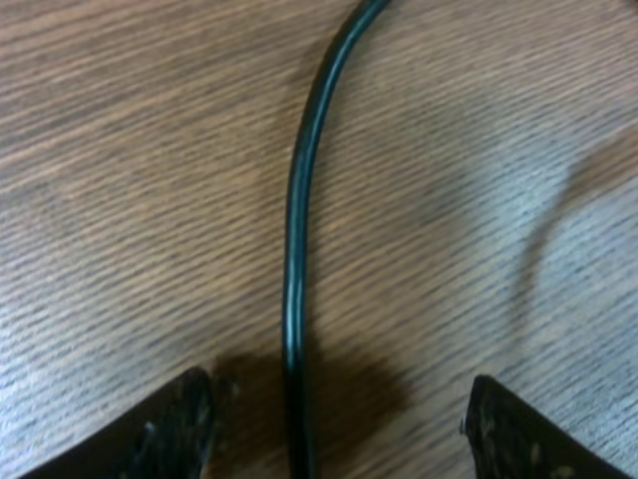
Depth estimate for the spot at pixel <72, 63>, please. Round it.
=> about 0.11 meters
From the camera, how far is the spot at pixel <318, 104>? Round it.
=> about 0.11 meters
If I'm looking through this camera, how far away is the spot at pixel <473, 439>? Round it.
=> about 0.09 meters
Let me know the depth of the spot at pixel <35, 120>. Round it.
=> about 0.11 meters
